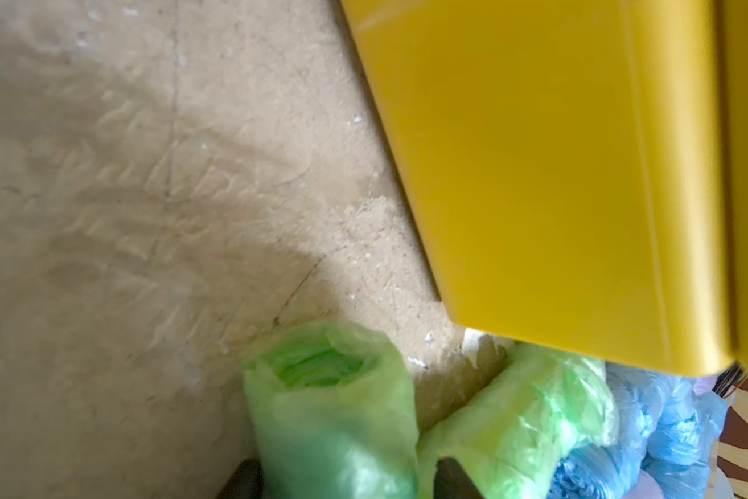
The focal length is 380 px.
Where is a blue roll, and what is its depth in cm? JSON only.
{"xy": [681, 481], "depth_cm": 26.3}
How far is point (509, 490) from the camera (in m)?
0.116
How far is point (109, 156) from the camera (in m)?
0.077
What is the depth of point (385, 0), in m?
0.090
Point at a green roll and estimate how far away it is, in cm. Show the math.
Pixel: (317, 412)
Edges: (265, 478), (416, 462)
Apparent size = sqrt((416 - 265)**2 + (478 - 462)**2) = 152 px
Actual size ~ 3.5 cm
Depth = focal length * actual size / apparent size = 380 * 3.5 / 152 = 8.8 cm
